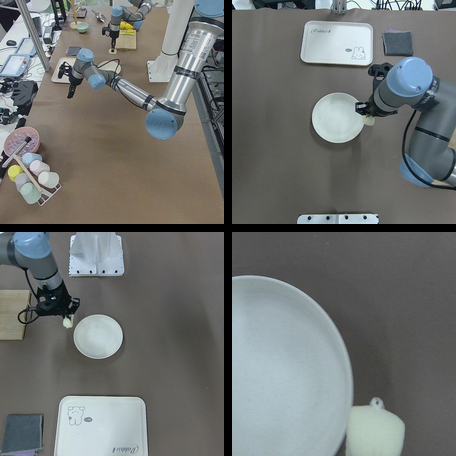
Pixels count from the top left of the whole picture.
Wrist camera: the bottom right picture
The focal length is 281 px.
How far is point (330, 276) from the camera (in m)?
0.279
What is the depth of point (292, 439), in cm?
26.8
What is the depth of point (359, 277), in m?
0.275
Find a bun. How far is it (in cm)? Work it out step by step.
Location: (376, 432)
Edges: (347, 427), (405, 427)
Size in the image = 405 - 347 = 58 px
Actual size ≈ 3.6 cm
Distance = focal length × actual size / size in the image = 281 × 3.6 / 58 = 17.4 cm
